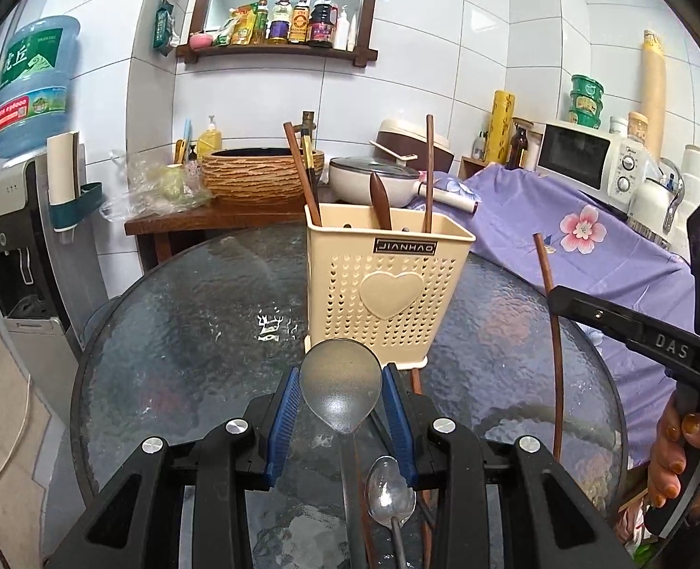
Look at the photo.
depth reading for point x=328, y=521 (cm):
15.6
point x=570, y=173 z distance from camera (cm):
75.7
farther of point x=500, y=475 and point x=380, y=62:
point x=380, y=62
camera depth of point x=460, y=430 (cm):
7.2
